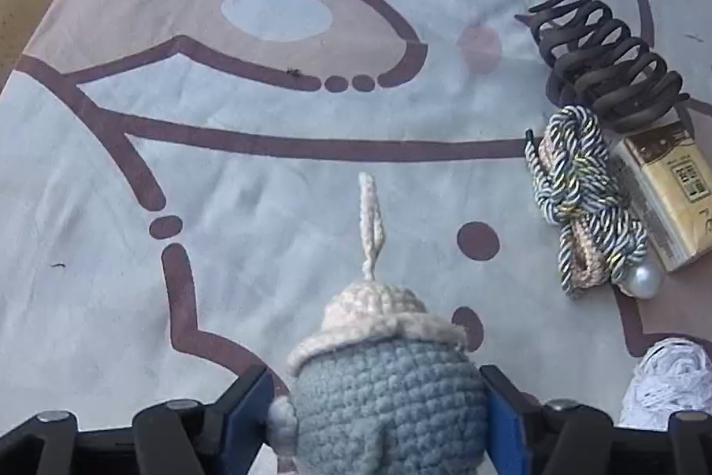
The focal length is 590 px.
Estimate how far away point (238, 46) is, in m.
0.306
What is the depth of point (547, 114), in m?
0.318
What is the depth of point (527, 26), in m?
0.349
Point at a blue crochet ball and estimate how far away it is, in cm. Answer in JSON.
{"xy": [394, 416], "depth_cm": 11.7}
